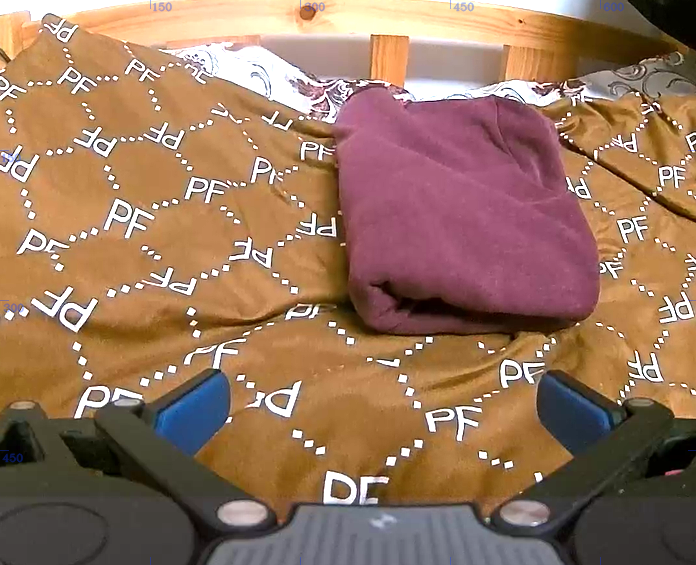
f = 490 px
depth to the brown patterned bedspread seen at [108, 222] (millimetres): 318
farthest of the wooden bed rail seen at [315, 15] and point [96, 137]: wooden bed rail seen at [315, 15]
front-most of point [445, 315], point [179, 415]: point [179, 415]
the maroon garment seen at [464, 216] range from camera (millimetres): 312
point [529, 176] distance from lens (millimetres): 382
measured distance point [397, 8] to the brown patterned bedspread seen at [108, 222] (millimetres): 438
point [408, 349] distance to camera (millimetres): 312
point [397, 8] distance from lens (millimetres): 532
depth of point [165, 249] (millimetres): 323
